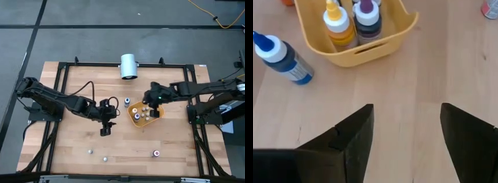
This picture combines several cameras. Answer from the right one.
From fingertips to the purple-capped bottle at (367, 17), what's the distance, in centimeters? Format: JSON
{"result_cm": 14}
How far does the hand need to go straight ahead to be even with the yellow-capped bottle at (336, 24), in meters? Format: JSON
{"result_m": 0.12}
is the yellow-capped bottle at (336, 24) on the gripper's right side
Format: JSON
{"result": false}
